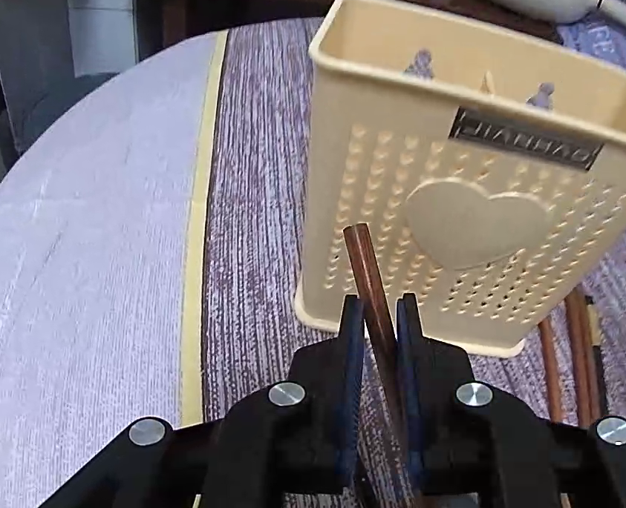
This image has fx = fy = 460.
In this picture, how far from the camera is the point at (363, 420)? The camera is 21.4cm from the point at (363, 420).
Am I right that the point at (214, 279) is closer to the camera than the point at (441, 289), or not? No
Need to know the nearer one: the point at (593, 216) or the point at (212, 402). I'd say the point at (593, 216).
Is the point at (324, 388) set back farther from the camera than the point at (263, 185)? No
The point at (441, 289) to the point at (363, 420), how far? Just about 7.6cm.
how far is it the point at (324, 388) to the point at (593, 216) 12.8cm or so.
